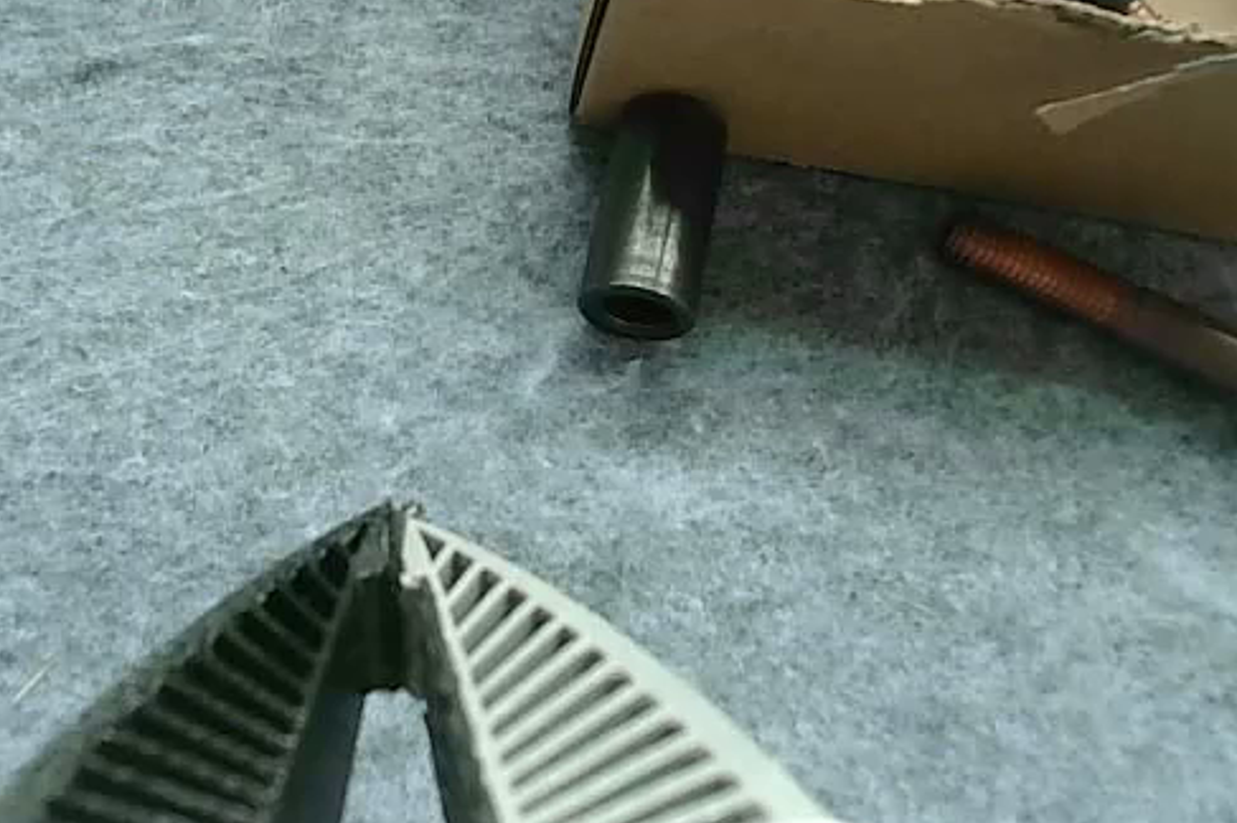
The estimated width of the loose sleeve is 0.7 in.
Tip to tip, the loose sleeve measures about 1.5 in.
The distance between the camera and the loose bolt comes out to 7.0 in.
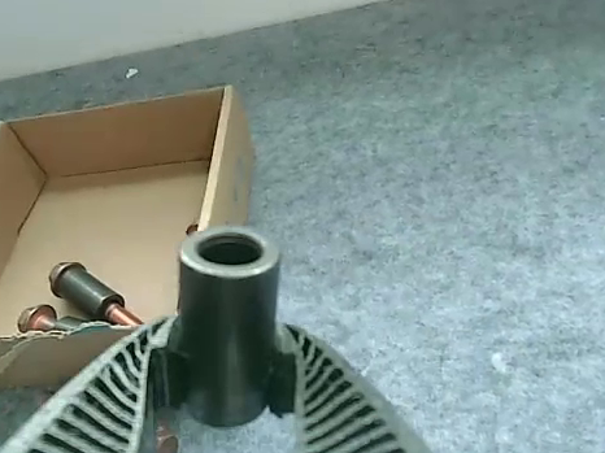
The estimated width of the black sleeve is 0.7 in.
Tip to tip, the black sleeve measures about 1.5 in.
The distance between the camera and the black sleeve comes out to 3.9 in.
